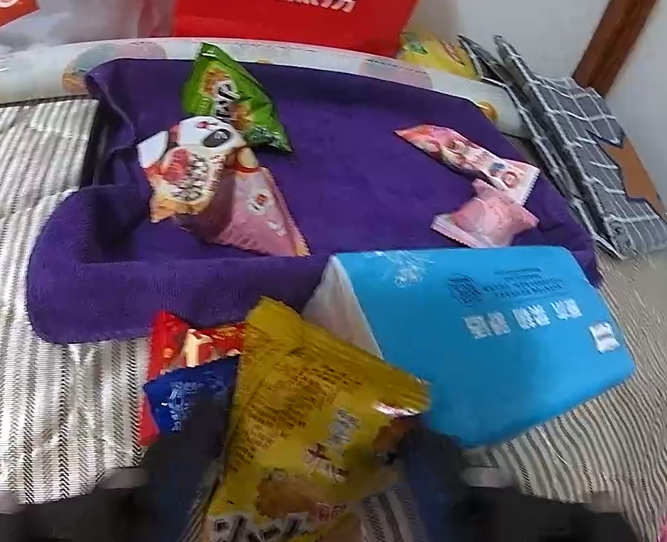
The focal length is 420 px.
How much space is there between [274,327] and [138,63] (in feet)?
0.817

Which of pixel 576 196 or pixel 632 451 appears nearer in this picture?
pixel 632 451

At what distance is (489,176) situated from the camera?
30.1 centimetres

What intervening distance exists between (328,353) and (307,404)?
0.014 metres

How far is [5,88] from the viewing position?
220 mm

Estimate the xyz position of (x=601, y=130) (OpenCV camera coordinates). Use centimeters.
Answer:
(39.0, -20.6, 48.7)

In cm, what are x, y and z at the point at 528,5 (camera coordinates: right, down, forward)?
(30.6, -40.9, 49.2)

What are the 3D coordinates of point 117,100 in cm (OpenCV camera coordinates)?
(-13.7, -11.3, 22.6)

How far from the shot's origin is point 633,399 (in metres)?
0.239

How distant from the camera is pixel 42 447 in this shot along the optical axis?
0.121m

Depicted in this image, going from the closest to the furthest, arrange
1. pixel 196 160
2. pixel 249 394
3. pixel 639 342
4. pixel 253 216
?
pixel 249 394, pixel 196 160, pixel 253 216, pixel 639 342

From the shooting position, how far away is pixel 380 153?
0.310 meters

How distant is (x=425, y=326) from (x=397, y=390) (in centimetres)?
4.3

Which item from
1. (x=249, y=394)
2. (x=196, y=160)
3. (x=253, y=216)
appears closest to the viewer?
(x=249, y=394)

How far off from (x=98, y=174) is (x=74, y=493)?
0.154 m

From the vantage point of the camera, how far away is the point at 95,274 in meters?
0.137

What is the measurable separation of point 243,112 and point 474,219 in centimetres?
15.8

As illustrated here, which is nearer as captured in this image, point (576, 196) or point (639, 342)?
point (639, 342)

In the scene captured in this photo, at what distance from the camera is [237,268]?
159mm

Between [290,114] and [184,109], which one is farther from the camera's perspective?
[290,114]

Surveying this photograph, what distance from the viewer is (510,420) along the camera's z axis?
0.423ft

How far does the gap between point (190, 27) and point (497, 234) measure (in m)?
0.306

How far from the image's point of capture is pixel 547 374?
5.74 inches
